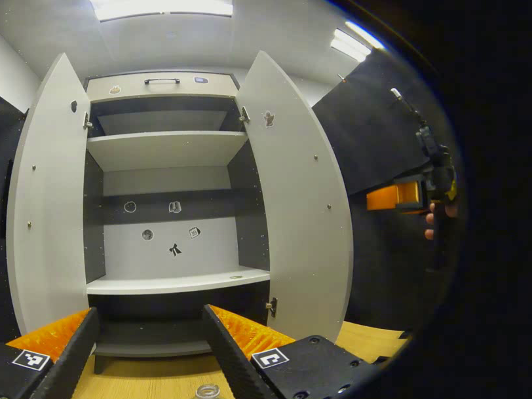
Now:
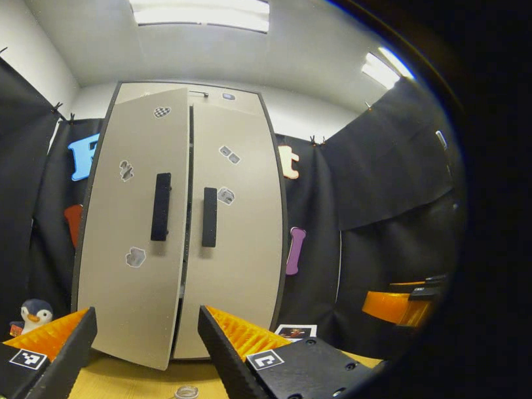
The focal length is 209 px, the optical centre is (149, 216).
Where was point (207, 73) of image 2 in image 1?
[175, 61]
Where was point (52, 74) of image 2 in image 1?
[17, 80]
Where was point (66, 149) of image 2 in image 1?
hidden
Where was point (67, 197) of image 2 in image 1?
hidden
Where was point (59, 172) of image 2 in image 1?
hidden
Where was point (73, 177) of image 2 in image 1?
hidden
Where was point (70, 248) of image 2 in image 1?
hidden
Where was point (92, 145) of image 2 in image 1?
hidden
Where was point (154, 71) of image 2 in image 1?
[120, 65]
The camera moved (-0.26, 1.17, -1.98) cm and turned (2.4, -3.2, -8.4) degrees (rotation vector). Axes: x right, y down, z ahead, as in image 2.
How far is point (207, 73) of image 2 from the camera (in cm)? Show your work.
In image 1: (175, 61)
Lens distortion: too large to triangulate
Depth by eye ~ 168.6 cm
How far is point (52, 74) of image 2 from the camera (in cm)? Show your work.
In image 1: (17, 80)
Lens distortion: too large to triangulate
Depth by eye ~ 152.8 cm
